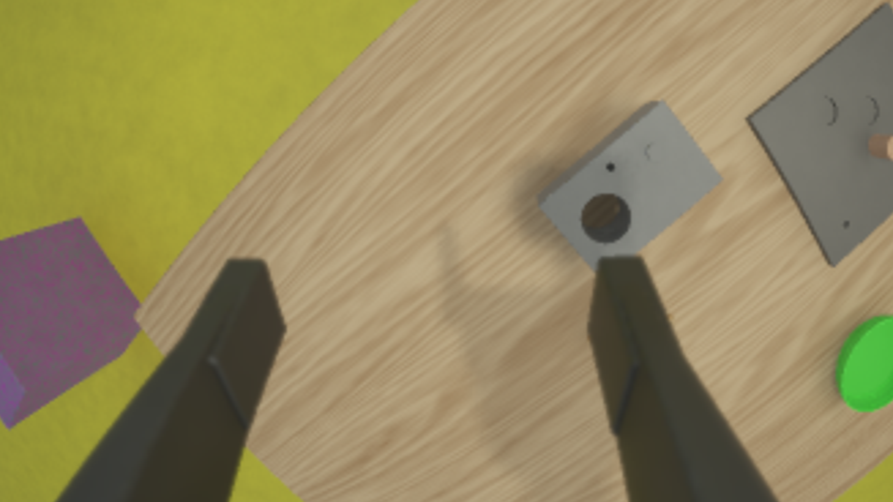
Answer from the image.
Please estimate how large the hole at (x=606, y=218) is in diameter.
0.03 metres
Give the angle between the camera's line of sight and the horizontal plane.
73°
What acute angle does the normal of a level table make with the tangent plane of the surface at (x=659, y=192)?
90°
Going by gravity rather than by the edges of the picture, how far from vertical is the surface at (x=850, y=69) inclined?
90°
